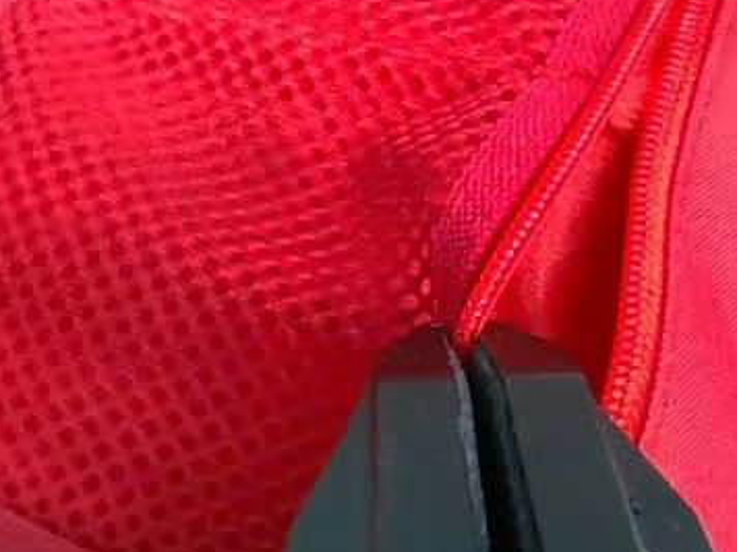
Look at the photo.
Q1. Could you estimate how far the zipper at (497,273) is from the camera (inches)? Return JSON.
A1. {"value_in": 3.9}

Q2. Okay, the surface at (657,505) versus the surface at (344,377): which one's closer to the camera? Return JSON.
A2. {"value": "surface at (657,505)"}

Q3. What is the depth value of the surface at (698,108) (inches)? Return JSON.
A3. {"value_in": 4.9}

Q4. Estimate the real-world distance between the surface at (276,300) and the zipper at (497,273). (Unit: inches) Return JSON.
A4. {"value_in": 1.3}

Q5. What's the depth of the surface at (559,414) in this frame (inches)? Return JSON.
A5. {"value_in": 2.8}

